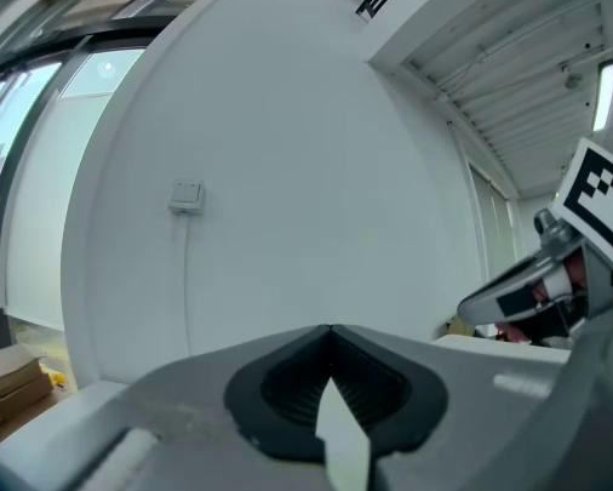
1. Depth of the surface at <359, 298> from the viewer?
0.617 meters
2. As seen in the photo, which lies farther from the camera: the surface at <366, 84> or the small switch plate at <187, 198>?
the surface at <366, 84>
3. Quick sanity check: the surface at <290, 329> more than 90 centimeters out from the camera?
no
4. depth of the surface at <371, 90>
0.811 meters
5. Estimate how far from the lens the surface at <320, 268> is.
0.577 meters
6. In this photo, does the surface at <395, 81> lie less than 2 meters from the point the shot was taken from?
yes
